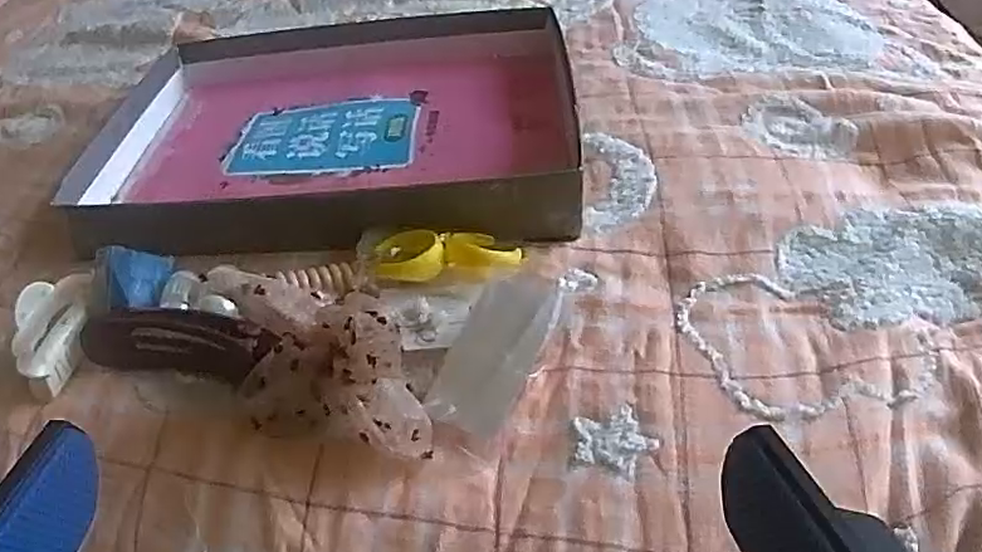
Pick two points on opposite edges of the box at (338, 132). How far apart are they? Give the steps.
Actual size ≈ 31.9 cm
Opposite edges: (89, 144), (577, 122)
Apparent size = √((577 − 89)² + (144 − 122)²) = 488 px
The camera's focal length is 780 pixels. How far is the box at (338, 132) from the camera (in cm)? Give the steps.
Depth = focal length × actual size / apparent size = 780 × 31.9 / 488 = 51.0 cm
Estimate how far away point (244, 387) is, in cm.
33.0
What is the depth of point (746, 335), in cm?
32.9
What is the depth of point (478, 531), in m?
0.279
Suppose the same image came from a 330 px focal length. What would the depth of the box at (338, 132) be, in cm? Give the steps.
Depth = focal length × actual size / apparent size = 330 × 31.9 / 488 = 21.6 cm
